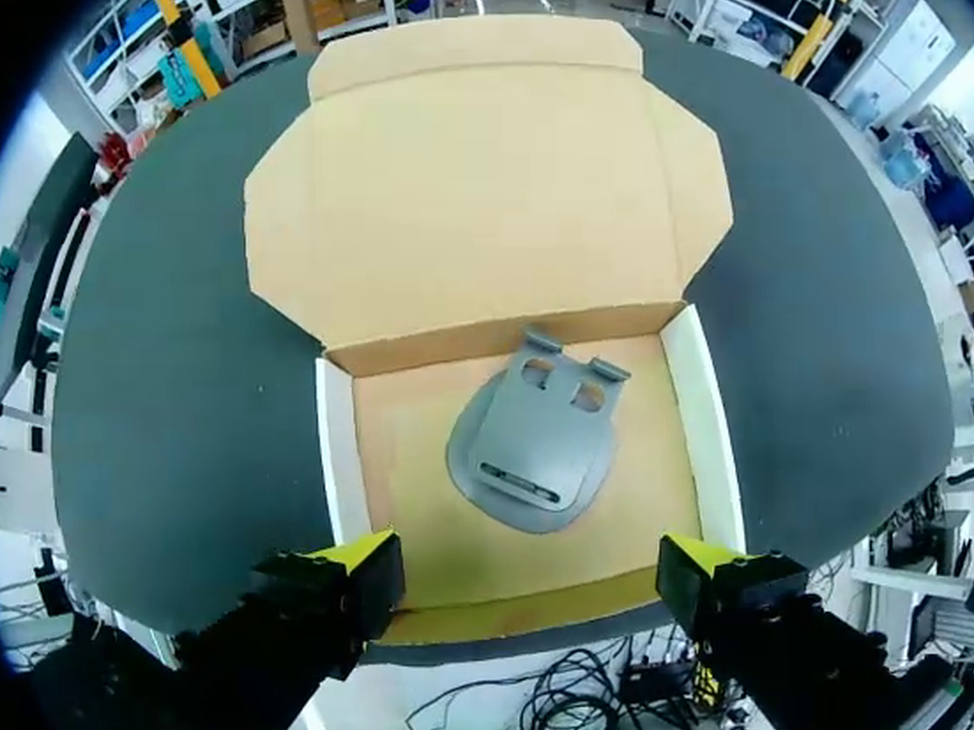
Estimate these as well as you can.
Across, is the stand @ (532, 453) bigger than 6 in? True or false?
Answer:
False
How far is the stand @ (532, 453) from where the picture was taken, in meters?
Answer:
Approx. 0.177 m
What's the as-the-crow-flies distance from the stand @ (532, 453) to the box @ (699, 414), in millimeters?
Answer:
Approx. 90 mm
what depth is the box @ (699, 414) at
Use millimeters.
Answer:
Approx. 185 mm
